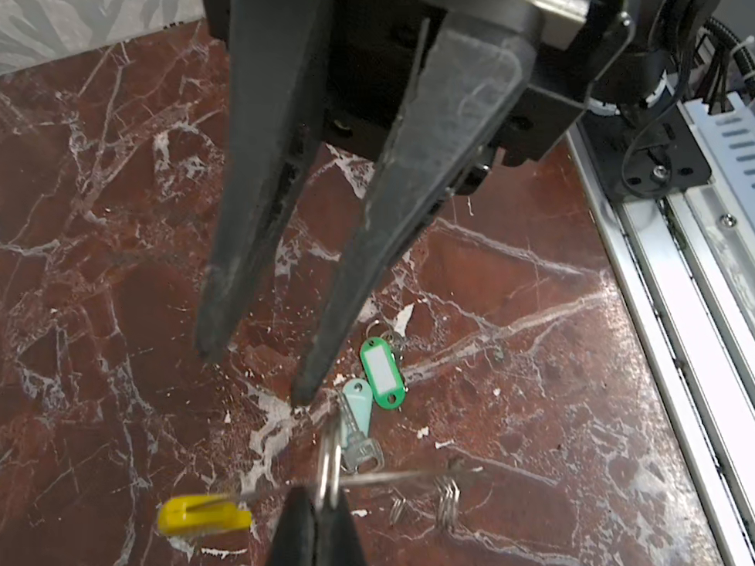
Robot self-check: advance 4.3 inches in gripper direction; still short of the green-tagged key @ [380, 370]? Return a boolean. True
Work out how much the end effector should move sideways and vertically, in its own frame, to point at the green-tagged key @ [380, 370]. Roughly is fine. Right: 5 centimeters, then down: 17 centimeters
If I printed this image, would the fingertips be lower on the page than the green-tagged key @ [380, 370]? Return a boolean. True
